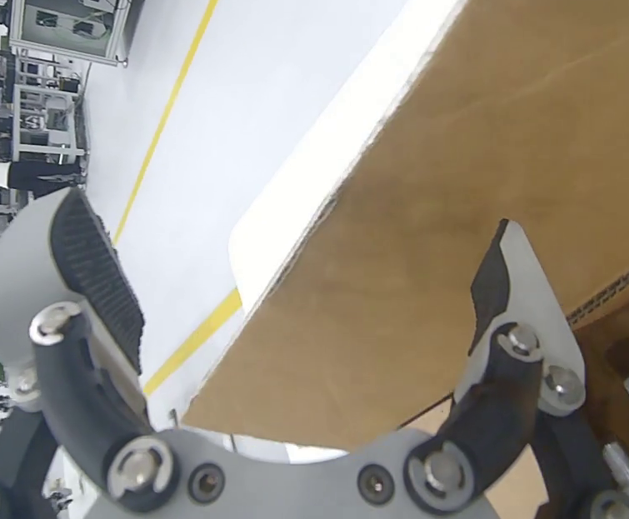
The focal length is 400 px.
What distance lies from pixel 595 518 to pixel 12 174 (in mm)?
5210

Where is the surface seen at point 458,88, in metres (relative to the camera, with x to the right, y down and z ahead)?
(0.035, -0.041, 0.092)

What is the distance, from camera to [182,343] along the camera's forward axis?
2.436m

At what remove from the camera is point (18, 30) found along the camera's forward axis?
2623mm

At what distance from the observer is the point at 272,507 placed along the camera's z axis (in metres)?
0.060

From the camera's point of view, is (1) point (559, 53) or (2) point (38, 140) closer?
(1) point (559, 53)

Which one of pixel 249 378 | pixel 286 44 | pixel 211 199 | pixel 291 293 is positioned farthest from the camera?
pixel 211 199

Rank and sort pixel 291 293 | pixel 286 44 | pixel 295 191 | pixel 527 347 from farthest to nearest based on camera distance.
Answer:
pixel 286 44, pixel 295 191, pixel 291 293, pixel 527 347

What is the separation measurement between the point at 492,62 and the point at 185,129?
2.458 meters

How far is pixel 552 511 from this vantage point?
75 mm

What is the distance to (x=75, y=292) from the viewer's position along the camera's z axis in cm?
8.5

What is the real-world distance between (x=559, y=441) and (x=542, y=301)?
0.029 m

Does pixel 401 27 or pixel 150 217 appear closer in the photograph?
pixel 401 27

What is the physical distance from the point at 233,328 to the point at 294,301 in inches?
73.45

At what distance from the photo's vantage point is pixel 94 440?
6.5 cm

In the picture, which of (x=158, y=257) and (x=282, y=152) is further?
(x=158, y=257)

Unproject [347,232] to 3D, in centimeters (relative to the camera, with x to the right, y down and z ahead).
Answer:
(1.0, -0.8, 12.2)

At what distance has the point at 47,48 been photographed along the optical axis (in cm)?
283.2

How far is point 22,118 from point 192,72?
3.404 m

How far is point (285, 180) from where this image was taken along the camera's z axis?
57.6 centimetres

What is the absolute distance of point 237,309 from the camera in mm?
1910

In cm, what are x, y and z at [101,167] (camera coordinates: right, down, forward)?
(-217.8, -91.9, 385.3)
